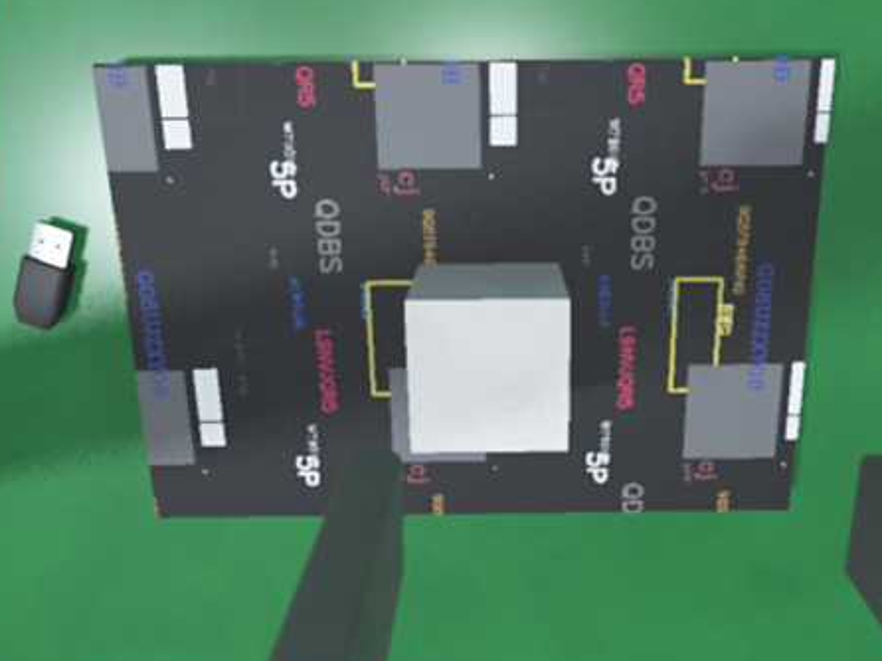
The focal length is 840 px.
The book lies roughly 165mm from the fingertips.
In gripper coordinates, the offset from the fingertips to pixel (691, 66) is 40mm to the right, 58mm up and 161mm forward.
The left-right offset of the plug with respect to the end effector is 166mm to the left.
